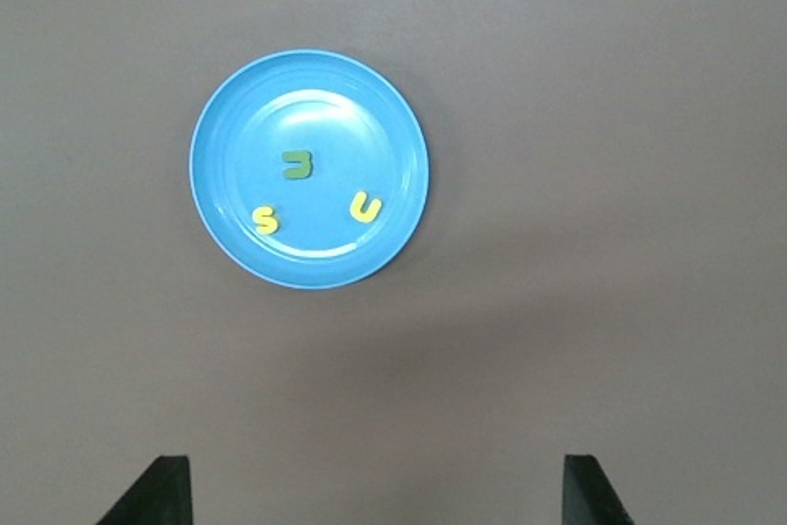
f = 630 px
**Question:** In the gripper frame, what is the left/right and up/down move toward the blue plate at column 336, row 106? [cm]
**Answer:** Slide 5.9cm to the left and 13.3cm up.

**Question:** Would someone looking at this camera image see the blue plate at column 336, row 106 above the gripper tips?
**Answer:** Yes.

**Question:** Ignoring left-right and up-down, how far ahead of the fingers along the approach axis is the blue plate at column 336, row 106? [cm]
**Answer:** Approx. 37.8cm.

